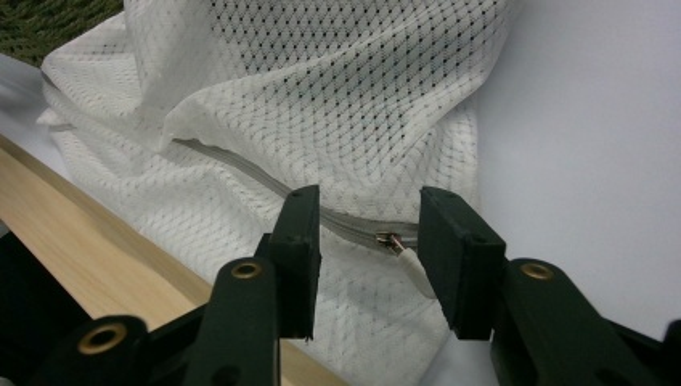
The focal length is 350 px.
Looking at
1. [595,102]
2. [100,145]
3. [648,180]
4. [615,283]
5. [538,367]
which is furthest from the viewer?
[100,145]

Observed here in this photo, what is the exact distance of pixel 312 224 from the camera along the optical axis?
0.084 m

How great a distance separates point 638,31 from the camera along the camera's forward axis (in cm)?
22.3

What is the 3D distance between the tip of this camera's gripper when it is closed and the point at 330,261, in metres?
0.062

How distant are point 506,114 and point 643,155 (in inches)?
2.66

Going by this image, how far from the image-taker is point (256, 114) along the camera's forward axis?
0.185 meters

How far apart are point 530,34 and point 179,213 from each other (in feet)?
0.859

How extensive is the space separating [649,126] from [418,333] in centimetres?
16.4

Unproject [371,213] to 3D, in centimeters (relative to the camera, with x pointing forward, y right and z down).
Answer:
(14.6, 1.3, 0.9)

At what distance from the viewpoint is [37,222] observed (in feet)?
0.844

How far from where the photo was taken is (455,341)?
13.9 centimetres

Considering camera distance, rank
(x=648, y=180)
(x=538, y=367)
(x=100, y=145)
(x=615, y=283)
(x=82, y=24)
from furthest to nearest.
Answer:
(x=82, y=24), (x=100, y=145), (x=648, y=180), (x=615, y=283), (x=538, y=367)

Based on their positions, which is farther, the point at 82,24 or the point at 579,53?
the point at 82,24

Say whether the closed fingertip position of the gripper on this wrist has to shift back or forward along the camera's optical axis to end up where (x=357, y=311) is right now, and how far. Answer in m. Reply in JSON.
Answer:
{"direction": "forward", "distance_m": 0.041}

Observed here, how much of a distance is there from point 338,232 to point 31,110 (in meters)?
0.348

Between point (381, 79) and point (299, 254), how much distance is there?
13.2 cm

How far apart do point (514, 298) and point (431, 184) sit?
9.4 centimetres

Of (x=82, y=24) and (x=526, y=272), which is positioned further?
(x=82, y=24)

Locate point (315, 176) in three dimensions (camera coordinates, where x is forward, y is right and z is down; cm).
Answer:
(16.3, -1.1, -0.8)

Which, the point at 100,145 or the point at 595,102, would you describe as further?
the point at 100,145

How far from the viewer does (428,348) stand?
0.457ft

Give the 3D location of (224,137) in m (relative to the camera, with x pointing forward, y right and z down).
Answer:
(0.192, -0.064, -0.030)

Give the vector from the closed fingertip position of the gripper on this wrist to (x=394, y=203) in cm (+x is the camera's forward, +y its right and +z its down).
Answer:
(3.2, 1.4, -0.2)

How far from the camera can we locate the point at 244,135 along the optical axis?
179 mm

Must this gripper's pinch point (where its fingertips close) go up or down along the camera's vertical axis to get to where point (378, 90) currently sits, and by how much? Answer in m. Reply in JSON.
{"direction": "up", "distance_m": 0.060}

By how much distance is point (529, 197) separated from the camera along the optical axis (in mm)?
172

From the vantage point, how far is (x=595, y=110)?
19.4cm
